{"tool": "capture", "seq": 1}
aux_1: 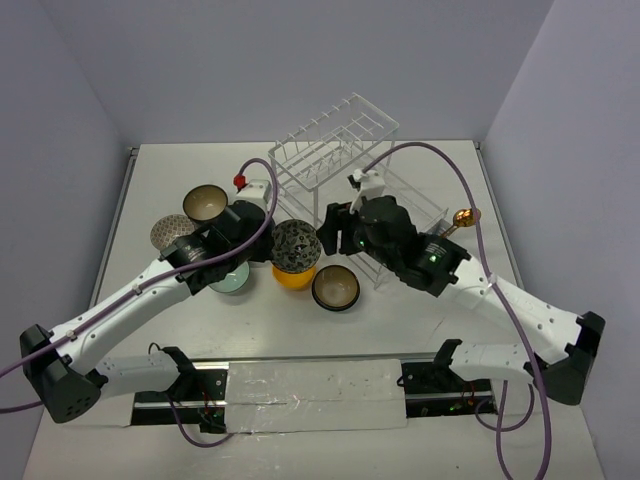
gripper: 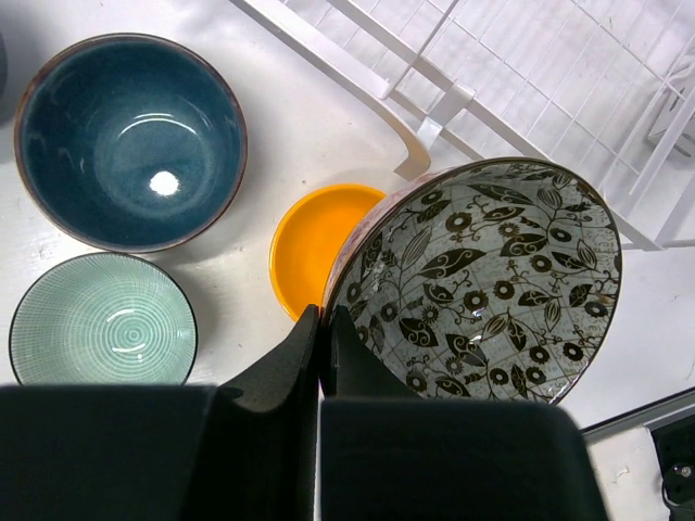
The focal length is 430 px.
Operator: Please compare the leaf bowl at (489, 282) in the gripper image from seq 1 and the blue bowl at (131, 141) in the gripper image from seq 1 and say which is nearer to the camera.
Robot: It's the leaf bowl.
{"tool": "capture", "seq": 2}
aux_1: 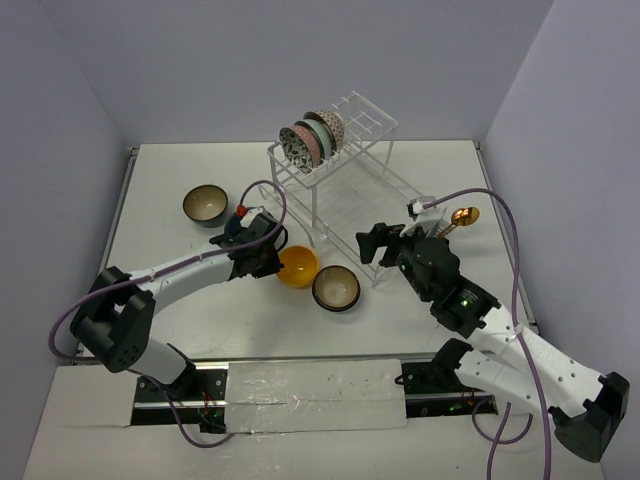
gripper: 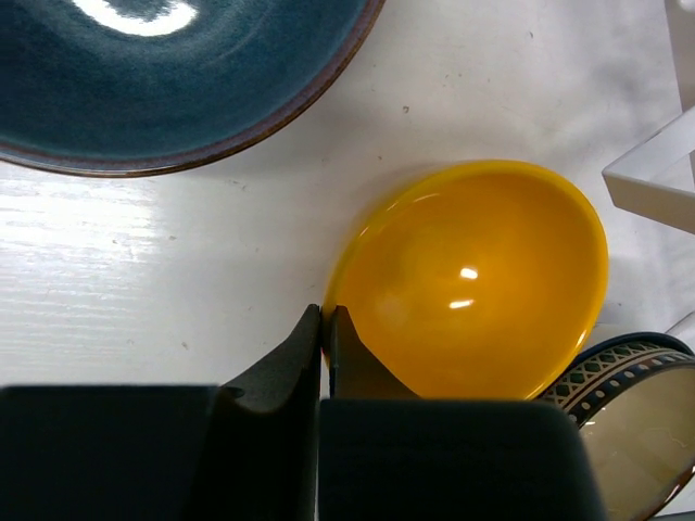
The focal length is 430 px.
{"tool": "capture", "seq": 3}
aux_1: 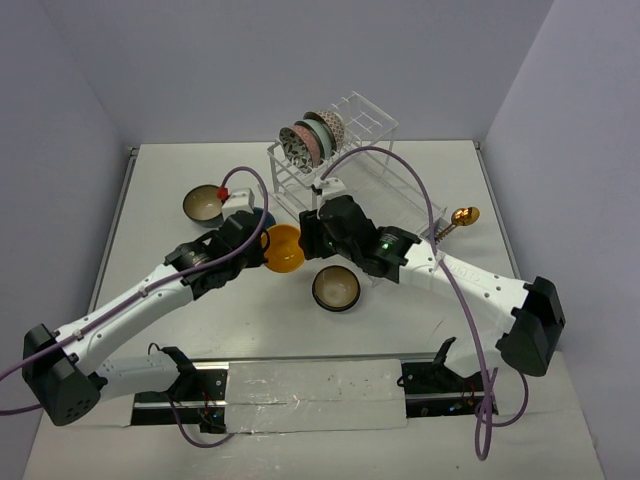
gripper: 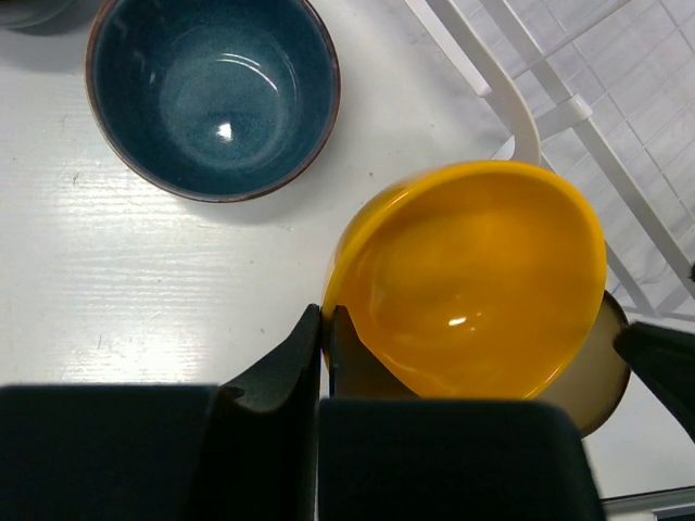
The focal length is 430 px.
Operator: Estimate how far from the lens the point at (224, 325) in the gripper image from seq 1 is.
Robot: That's 338mm.
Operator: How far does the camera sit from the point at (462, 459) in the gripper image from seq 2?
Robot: Around 30mm.
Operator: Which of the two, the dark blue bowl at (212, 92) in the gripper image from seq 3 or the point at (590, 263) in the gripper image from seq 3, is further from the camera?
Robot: The dark blue bowl at (212, 92) in the gripper image from seq 3, it's more distant.
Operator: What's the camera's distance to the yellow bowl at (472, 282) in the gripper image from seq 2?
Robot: It's 193mm away.
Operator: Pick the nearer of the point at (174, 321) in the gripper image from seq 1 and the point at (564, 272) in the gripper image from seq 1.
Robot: The point at (564, 272) in the gripper image from seq 1 is the nearer one.
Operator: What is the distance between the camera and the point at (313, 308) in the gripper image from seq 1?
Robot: The camera is 141mm from the point at (313, 308) in the gripper image from seq 1.
